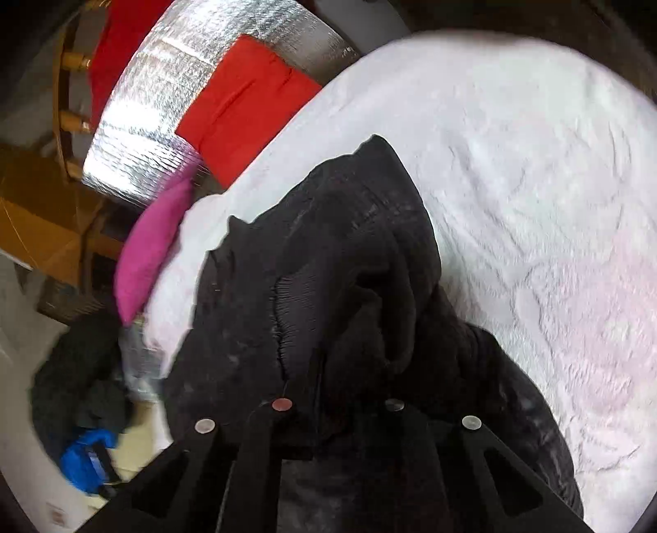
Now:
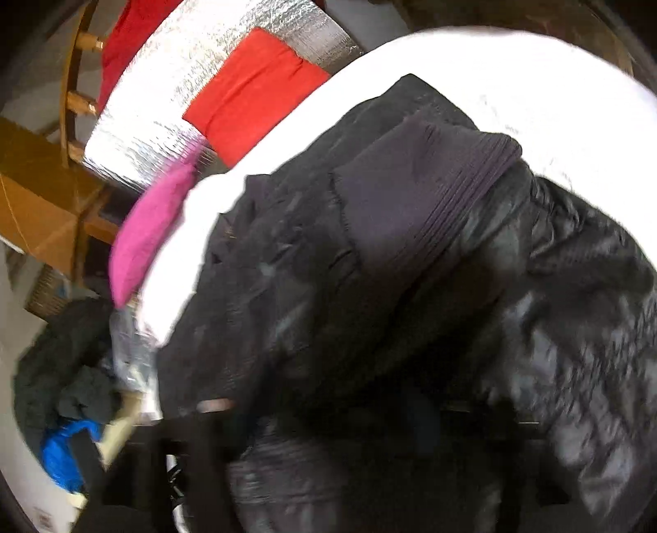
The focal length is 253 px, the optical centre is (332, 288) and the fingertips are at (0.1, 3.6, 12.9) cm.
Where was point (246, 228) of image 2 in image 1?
[226, 286]
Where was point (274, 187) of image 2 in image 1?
[248, 243]
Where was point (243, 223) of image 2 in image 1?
[225, 275]
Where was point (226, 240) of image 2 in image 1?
[211, 289]
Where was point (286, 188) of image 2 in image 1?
[256, 257]
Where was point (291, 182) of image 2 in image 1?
[261, 251]
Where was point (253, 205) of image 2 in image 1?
[232, 258]
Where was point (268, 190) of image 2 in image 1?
[245, 244]
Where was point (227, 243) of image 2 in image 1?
[213, 295]
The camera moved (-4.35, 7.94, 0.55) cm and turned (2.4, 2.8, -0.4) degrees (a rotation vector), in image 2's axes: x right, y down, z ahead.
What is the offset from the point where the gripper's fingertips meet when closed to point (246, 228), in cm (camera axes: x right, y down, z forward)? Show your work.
Same point in image 1: (226, 286)
Lens distortion: small
Without the rotation = (226, 286) rotated by (-2.4, -2.8, 0.4) degrees = (211, 296)
Disparity in y = 296 - 228 = 68 px
Pixels from centre = 296 - 288 = 8 px
Depth = (focal length × move down - pixels from centre × move ahead) / disparity = (253 × 7.94 - 8 × 0.55) / 68 = (2008.82 - 4.4) / 68 = 2004.42 / 68 = 29.5 cm
Right of the camera ≈ -10.7 cm
Down from the camera ≈ -7.5 cm
Offset = (right, down, depth) - fingertips = (-10.7, -7.5, 29.5) - (0.1, 3.6, 12.9) = (-10.8, -11.1, 16.6) cm
Would closing now pinch that exact spot? no
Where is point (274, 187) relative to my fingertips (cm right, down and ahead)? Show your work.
Same point in image 1: (248, 243)
Lens distortion: too large to triangulate
Estimated depth ≈ 28.1 cm
Right of the camera ≈ -7.1 cm
Down from the camera ≈ -12.2 cm
Offset = (right, down, depth) - fingertips = (-7.1, -12.2, 28.1) - (0.1, 3.6, 12.9) = (-7.2, -15.8, 15.2) cm
Would closing now pinch that exact spot? no
